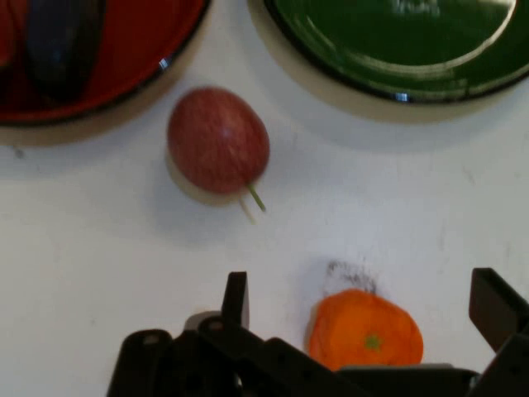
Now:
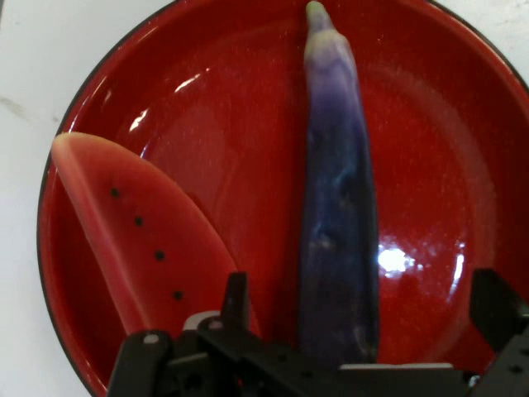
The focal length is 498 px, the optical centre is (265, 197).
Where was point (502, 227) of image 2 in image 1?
out of view
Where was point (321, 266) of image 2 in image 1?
out of view
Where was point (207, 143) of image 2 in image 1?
out of view
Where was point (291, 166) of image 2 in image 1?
out of view
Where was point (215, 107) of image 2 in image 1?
out of view
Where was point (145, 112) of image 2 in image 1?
out of view
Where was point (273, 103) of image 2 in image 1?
out of view
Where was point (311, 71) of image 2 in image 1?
out of view
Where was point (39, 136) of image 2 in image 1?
out of view
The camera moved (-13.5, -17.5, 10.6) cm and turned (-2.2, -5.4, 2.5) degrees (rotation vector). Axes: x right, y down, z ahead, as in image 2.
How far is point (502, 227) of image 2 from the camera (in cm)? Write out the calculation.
In image 1: out of view, so can't triangulate
Depth: about 24.4 cm
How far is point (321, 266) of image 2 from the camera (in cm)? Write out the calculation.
In image 1: out of view, so can't triangulate
Depth: about 22.4 cm
